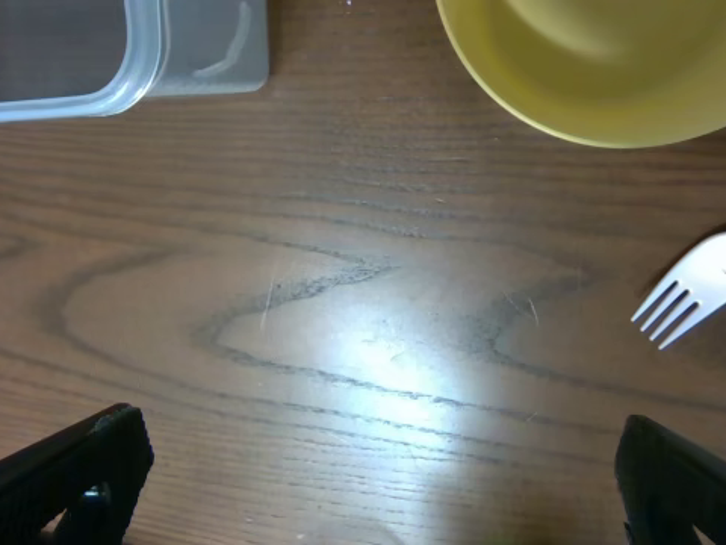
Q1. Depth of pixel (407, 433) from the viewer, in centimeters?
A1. Somewhere near 24.5 centimeters.

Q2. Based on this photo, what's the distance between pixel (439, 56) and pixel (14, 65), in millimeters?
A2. Straight line: 202 millimeters.

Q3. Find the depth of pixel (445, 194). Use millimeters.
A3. It's about 207 millimeters away.

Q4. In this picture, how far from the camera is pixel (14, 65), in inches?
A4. It's 9.3 inches away.

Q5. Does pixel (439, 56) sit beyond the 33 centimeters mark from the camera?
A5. no

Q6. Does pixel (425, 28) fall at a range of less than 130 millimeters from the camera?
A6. no

